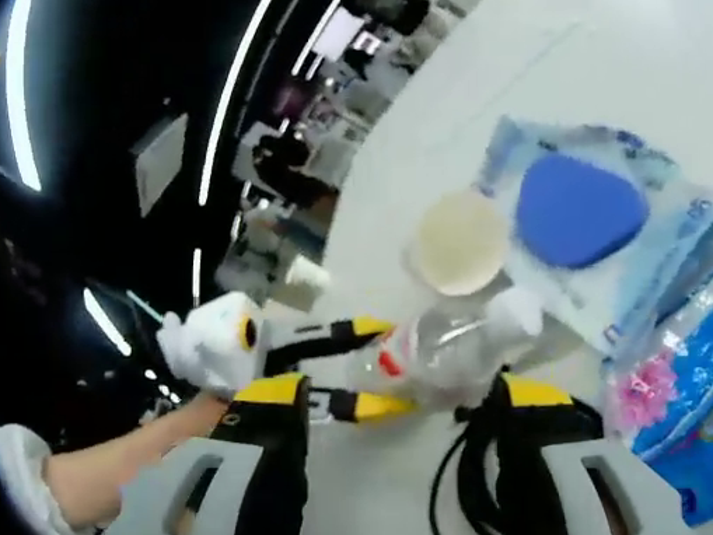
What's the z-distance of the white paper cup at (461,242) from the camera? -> 20.1 centimetres
